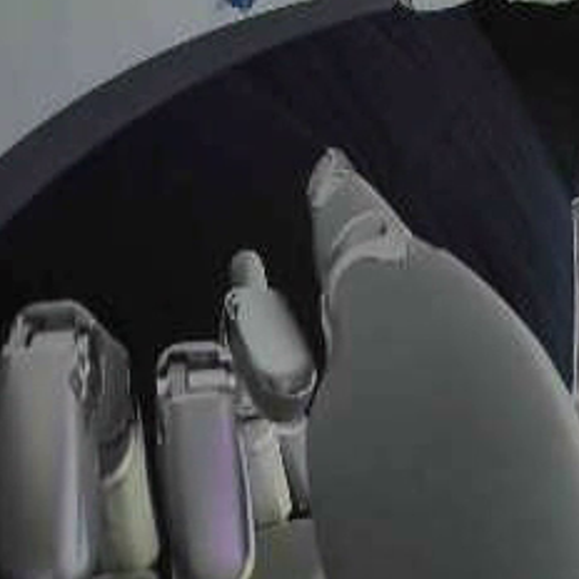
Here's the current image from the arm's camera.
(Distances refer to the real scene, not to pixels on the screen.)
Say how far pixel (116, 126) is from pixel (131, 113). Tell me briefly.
Somewhere around 1.8 centimetres.
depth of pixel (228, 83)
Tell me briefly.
Looks like 37.3 centimetres.
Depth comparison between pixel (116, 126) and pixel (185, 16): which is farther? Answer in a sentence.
The more distant is pixel (116, 126).
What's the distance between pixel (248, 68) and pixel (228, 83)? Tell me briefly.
Estimated: 4.0 centimetres.
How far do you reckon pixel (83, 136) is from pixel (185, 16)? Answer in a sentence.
They're about 12.0 centimetres apart.
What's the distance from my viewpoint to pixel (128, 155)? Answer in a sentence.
Its depth is about 29.8 centimetres.
